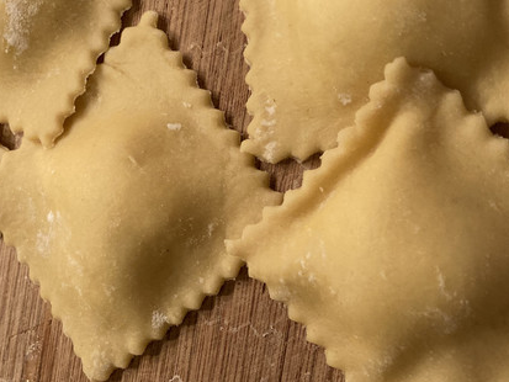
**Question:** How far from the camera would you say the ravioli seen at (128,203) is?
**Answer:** The ravioli seen at (128,203) sits about 26.7 cm away.

